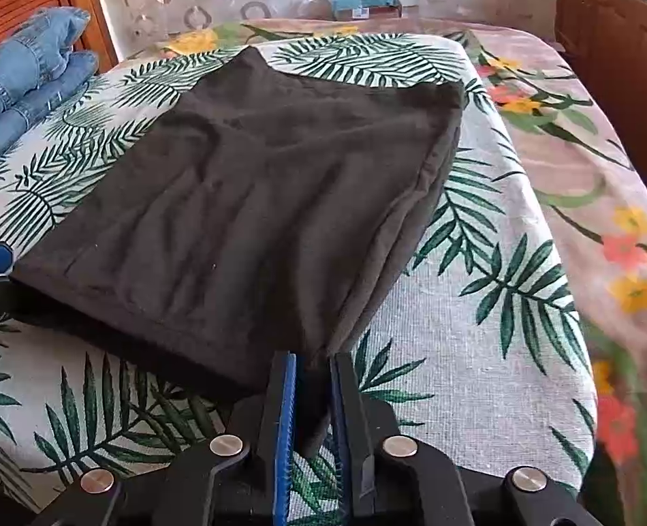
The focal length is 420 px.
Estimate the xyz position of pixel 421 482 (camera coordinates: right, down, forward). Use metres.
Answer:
(0.018, 0.039, 0.067)

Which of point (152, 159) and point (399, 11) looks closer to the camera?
point (152, 159)

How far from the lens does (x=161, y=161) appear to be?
0.250 meters

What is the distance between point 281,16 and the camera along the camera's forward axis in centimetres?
191.3

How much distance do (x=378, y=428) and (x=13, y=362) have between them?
0.193 m

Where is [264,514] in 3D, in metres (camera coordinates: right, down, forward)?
(-0.010, 0.044, 0.065)

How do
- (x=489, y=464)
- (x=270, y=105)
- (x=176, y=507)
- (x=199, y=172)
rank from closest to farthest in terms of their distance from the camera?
(x=176, y=507) < (x=489, y=464) < (x=199, y=172) < (x=270, y=105)

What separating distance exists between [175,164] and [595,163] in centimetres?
74.3

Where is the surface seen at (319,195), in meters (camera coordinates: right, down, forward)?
(-0.002, -0.034, 0.213)

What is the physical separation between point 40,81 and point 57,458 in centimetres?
46.2

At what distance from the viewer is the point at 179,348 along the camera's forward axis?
0.505ft

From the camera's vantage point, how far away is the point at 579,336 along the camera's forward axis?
155 mm

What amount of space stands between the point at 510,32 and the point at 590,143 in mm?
738

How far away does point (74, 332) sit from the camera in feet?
0.599

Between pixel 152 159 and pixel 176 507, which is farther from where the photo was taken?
pixel 152 159

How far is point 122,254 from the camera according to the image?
0.189 m

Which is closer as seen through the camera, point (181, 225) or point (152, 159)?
point (181, 225)

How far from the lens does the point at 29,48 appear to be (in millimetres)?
359

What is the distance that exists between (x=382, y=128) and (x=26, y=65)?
16.22 inches

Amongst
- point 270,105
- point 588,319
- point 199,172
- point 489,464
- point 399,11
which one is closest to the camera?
point 489,464

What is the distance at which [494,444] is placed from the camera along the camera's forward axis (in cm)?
13.1

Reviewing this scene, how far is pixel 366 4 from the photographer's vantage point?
1.716 meters

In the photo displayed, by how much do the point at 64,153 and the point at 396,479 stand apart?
15.35 inches
